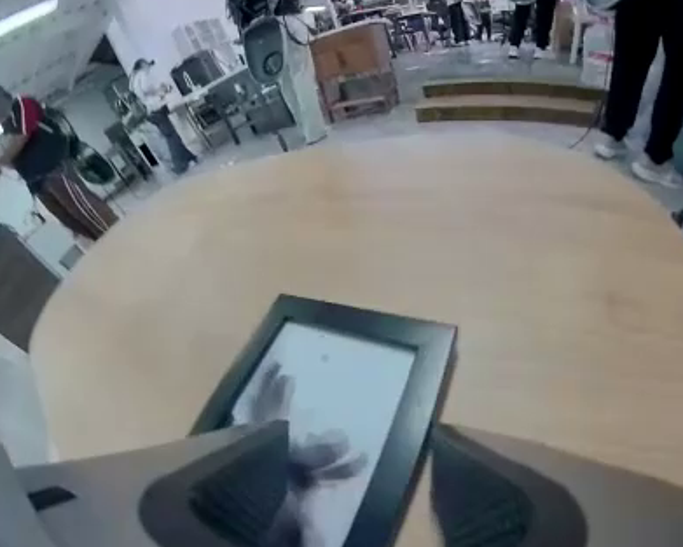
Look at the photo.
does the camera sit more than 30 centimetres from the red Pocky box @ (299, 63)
I don't see a red Pocky box.
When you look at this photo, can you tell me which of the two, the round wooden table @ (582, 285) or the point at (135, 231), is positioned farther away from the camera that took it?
The point at (135, 231), I'd say.
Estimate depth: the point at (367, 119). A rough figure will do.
I'd say 199 centimetres.
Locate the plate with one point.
I don't see the plate anywhere in the frame.
